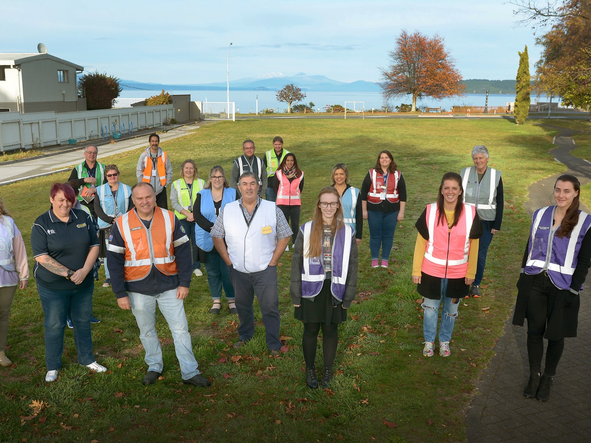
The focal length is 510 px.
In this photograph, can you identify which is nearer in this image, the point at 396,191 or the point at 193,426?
the point at 193,426

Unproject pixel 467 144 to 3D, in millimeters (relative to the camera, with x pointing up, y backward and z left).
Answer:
(4891, -32730, -10983)

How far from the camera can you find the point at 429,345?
6.27m

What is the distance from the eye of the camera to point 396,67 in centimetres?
7682

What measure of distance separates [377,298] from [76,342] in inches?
178

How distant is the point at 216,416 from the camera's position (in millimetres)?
5038

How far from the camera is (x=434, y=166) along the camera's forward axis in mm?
23406

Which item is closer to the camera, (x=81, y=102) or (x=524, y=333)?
(x=524, y=333)

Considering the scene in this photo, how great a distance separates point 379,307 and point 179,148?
79.5 ft

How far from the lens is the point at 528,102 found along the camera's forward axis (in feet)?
170

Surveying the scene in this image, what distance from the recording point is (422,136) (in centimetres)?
3732

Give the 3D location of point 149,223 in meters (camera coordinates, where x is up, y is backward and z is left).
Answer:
(-0.02, -5.20, 1.52)

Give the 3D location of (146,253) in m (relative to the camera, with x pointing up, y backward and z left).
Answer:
(-0.33, -5.16, 1.54)

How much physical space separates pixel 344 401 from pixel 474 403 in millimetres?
1337

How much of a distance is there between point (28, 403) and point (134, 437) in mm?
1321

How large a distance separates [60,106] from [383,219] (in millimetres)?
37763

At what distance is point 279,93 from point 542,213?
7074 centimetres

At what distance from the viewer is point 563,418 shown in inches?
197

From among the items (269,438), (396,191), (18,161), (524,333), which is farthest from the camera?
(18,161)

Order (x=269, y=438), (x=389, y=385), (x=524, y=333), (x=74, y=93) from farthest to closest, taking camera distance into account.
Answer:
(x=74, y=93), (x=524, y=333), (x=389, y=385), (x=269, y=438)

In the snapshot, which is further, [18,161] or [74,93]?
[74,93]

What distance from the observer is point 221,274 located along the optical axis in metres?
7.53

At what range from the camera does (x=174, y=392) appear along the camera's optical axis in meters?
5.45
